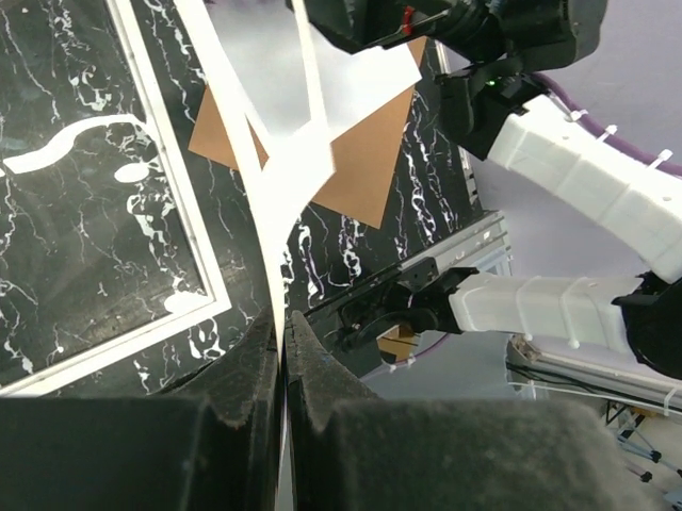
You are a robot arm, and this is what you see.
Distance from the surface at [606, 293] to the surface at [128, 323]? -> 47.1cm
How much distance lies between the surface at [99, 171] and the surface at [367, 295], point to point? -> 39.6cm
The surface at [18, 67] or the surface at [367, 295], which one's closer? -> The surface at [18, 67]
